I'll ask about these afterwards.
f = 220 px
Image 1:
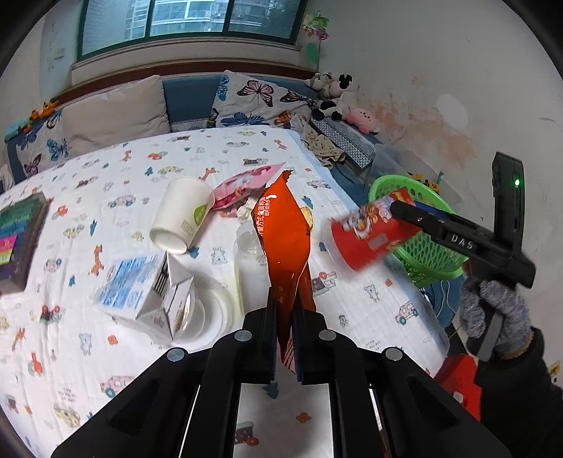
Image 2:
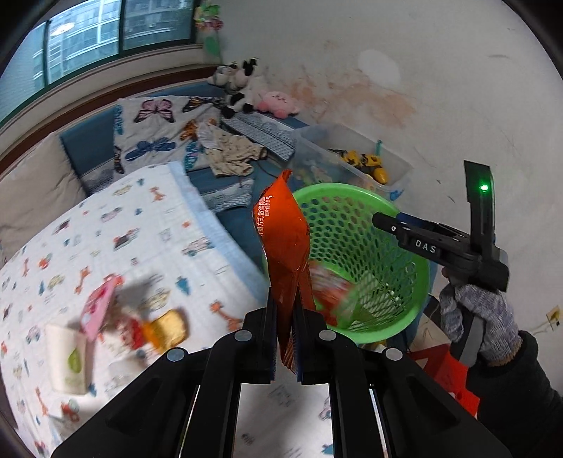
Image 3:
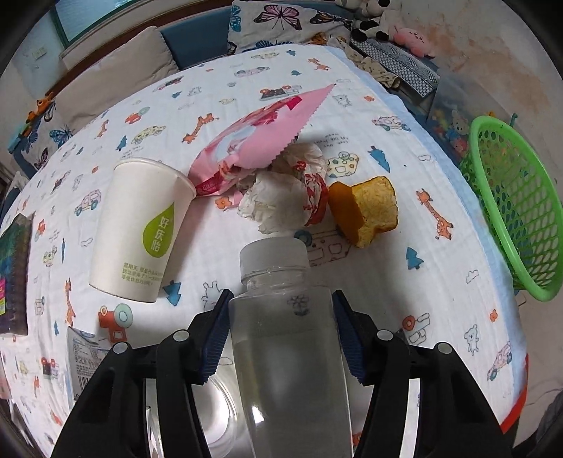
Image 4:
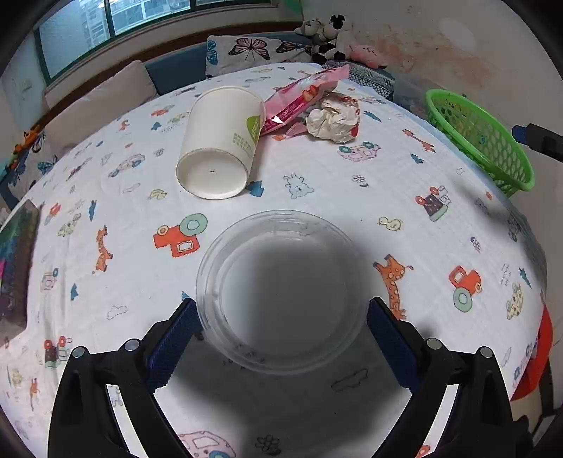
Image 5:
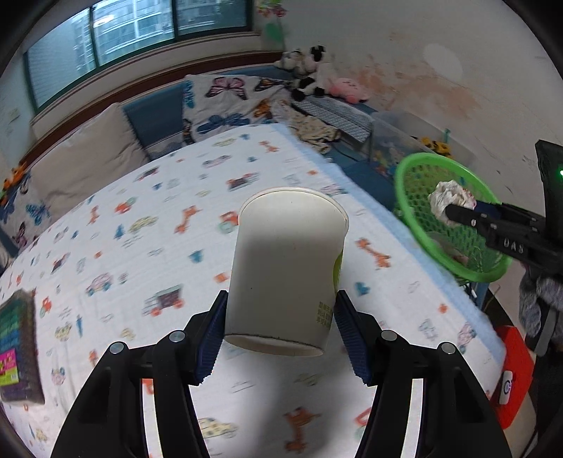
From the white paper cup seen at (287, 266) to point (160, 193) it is 31.9 cm.
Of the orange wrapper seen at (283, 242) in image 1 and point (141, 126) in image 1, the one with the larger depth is point (141, 126) in image 1.
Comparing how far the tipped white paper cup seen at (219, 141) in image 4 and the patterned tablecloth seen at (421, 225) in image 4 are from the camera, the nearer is the tipped white paper cup.
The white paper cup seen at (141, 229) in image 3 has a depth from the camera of 10.8 cm.
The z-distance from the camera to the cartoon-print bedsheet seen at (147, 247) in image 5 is 25.7 cm.
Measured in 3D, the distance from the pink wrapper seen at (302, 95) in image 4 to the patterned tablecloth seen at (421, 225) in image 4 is 15.0 cm.
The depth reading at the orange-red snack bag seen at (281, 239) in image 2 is 9.4 cm.
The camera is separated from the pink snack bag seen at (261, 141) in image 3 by 9.0 cm.
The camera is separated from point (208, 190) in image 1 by 27.0 cm.
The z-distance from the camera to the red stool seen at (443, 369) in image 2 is 40.0 cm.
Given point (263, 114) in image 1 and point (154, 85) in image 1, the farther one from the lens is point (263, 114) in image 1.
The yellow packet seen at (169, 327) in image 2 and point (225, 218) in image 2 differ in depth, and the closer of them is the yellow packet seen at (169, 327) in image 2.
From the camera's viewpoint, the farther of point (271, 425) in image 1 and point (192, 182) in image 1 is point (192, 182) in image 1.
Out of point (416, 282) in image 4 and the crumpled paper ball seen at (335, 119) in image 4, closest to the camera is point (416, 282) in image 4.
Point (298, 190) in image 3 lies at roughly 11.4 cm from the camera.
